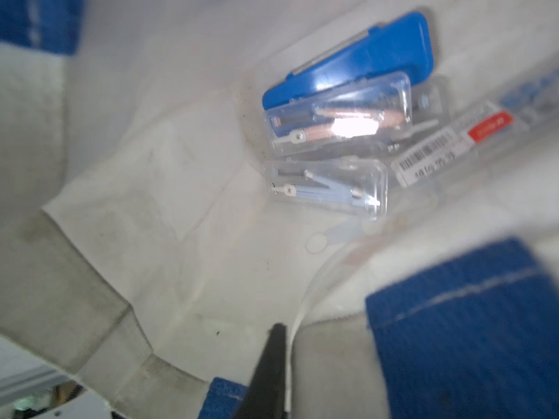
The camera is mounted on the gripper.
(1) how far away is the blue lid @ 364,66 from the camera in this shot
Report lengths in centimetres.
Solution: approx. 18.5 cm
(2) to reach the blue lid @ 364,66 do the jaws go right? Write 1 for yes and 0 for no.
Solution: 1
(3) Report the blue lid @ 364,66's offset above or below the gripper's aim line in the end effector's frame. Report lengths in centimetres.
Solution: 9.7 cm up
